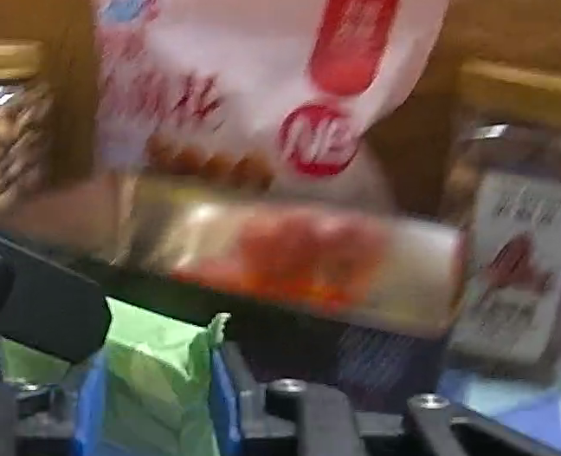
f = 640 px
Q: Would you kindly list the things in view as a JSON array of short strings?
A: ["crinkled green item", "black and blue gripper parts", "pale pink bag with red markings", "shiny package with a red and orange picture", "jar on the left", "jar with a pale label on the right"]
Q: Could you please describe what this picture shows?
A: A slightly blurry close view shows a gripper with black and blue parts around a crinkled green item, with a pale pink bag, a shiny package and two jars behind it.
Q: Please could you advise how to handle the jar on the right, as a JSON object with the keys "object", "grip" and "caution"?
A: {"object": "jar with a pale label on the right", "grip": "hold it firmly around the body and keep it upright", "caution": "move it slowly, as it may be breakable, and avoid knocking the nearby packages"}
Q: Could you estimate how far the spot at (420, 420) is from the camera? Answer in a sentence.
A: Looking through the camera, the spot at (420, 420) is about 8.9 cm away.
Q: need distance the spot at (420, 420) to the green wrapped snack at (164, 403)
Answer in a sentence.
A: The spot at (420, 420) and the green wrapped snack at (164, 403) are 6.6 cm apart.
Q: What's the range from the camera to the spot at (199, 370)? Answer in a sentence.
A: The depth of the spot at (199, 370) is 13.5 cm.
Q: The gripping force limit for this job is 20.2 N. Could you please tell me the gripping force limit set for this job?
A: The gripping force limit is 20.2 N.
